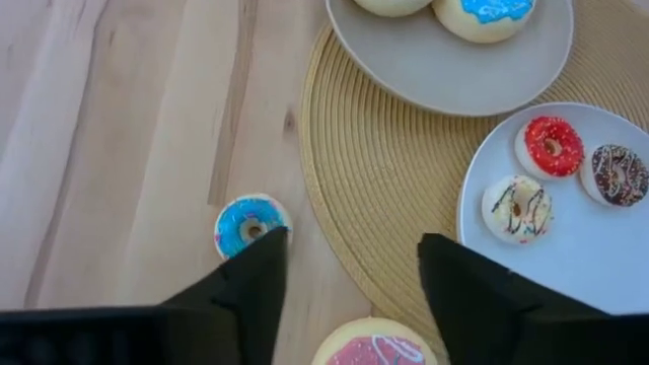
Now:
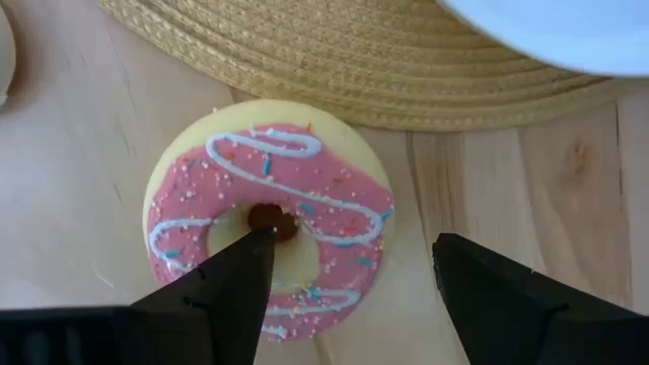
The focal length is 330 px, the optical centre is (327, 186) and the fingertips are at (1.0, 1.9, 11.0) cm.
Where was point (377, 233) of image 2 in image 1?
out of view
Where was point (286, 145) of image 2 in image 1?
[408, 352]
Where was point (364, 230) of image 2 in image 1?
out of view
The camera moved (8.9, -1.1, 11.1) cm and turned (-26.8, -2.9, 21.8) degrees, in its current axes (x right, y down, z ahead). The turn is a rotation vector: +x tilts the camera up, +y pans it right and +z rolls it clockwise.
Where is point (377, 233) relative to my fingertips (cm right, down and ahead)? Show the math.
In image 1: out of view, so can't triangulate
Depth ~ 10.1 cm
Right of the camera = (x - centre x) * depth / focal length = (377 - 327) * 10.1 / 330 = 1.5 cm
Down from the camera = (y - centre y) * depth / focal length = (233 - 186) * 10.1 / 330 = 1.4 cm
Offset = (right, down, depth) - fingertips = (1.5, 1.4, 10.1) - (1.0, 1.9, 11.0) = (0.5, -0.5, -0.9) cm
Would closing now pinch that exact spot? yes
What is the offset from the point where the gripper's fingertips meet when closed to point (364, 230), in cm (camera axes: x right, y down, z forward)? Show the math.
In image 1: out of view, so can't triangulate
Depth ~ 10.0 cm
Right of the camera = (x - centre x) * depth / focal length = (364 - 327) * 10.0 / 330 = 1.1 cm
Down from the camera = (y - centre y) * depth / focal length = (230 - 186) * 10.0 / 330 = 1.3 cm
Offset = (right, down, depth) - fingertips = (1.1, 1.3, 10.0) - (1.0, 1.9, 11.0) = (0.1, -0.6, -1.0) cm
Would closing now pinch that exact spot? yes
